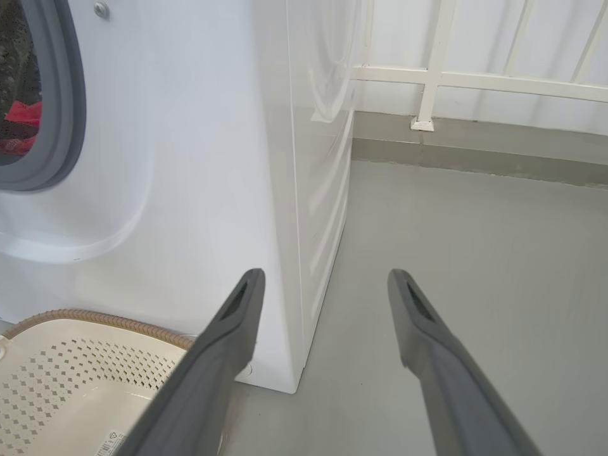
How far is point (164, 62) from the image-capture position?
0.511 feet

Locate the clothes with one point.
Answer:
(21,111)

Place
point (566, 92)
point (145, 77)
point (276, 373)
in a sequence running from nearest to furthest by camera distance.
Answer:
point (145, 77) → point (276, 373) → point (566, 92)

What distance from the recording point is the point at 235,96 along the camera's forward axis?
157mm

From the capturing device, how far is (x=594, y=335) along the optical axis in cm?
44.8

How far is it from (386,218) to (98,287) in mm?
553

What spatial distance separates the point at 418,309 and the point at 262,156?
0.127 m

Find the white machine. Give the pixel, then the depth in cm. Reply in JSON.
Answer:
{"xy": [196, 158], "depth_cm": 18.9}

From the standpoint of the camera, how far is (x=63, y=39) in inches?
7.13

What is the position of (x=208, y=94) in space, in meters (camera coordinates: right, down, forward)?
(-0.050, -0.069, 0.161)

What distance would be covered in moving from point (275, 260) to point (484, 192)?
729 mm

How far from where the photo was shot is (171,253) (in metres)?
0.254

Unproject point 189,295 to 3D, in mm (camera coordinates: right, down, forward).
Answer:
(-106, 63, 289)

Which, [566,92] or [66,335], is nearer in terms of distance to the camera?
[66,335]

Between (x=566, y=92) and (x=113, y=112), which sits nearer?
(x=113, y=112)

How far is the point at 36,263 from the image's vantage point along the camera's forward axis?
32.7cm

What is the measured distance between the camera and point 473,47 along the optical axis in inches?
32.15

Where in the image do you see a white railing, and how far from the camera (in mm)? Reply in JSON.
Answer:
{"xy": [513, 83], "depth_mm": 800}

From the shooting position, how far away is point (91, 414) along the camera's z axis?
1.308ft

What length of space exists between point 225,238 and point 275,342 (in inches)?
5.30
